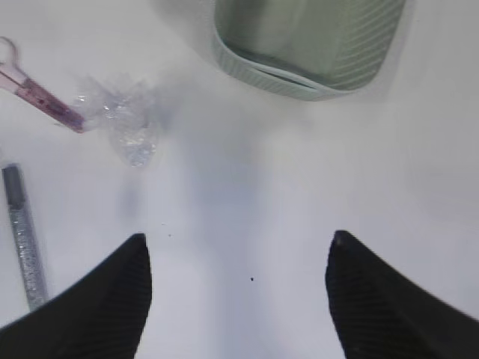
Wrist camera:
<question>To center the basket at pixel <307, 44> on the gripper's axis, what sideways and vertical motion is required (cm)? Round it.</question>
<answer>The sideways and vertical offset from the gripper's axis to the basket at pixel <307, 44> is 8cm to the right and 3cm up.</answer>
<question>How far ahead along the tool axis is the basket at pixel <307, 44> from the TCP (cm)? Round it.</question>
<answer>Moving straight along its axis, the tool tip reaches the level of the basket at pixel <307, 44> after 30cm.</answer>
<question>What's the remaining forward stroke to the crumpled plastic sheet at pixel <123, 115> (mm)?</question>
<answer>The fingertips would come level with the crumpled plastic sheet at pixel <123, 115> after a forward move of 247mm.</answer>
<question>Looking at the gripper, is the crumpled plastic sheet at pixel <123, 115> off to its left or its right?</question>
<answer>To center on the crumpled plastic sheet at pixel <123, 115>, the arm must translate left.</answer>
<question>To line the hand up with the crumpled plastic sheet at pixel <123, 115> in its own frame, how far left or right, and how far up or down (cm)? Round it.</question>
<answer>The sideways and vertical offset from the gripper's axis to the crumpled plastic sheet at pixel <123, 115> is 11cm to the left and 3cm down.</answer>
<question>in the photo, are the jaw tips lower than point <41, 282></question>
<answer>No.</answer>
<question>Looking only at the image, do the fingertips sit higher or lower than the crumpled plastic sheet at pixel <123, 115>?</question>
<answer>In the image, the fingertips appear lower than the crumpled plastic sheet at pixel <123, 115>.</answer>
